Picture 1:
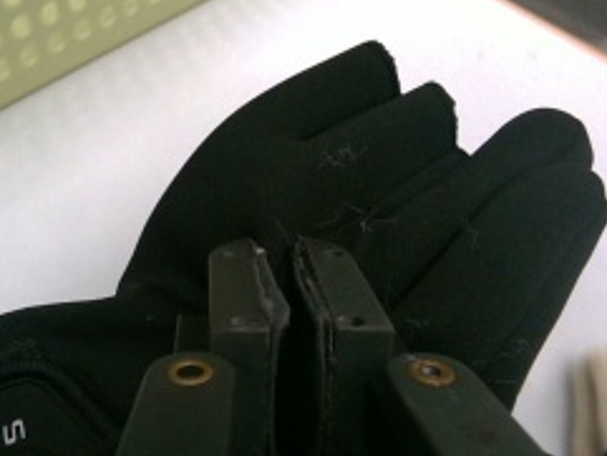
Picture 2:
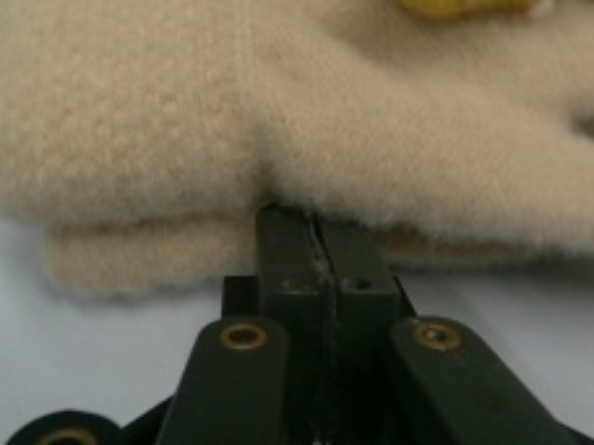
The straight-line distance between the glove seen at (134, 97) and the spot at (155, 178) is 15 mm.
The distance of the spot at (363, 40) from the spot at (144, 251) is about 55 mm.
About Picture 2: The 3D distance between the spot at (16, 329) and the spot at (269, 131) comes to 71 mm.
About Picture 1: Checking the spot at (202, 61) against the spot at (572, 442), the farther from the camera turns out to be the spot at (202, 61).
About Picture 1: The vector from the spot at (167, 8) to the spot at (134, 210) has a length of 130 mm.
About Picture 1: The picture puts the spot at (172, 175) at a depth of 243 mm.
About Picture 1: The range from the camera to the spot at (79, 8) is 249 mm.
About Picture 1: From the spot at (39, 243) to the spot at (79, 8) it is 115 mm.
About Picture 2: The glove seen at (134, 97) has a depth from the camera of 100 mm.
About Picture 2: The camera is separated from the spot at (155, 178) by 104 mm.
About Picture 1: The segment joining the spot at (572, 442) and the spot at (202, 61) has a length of 236 mm.
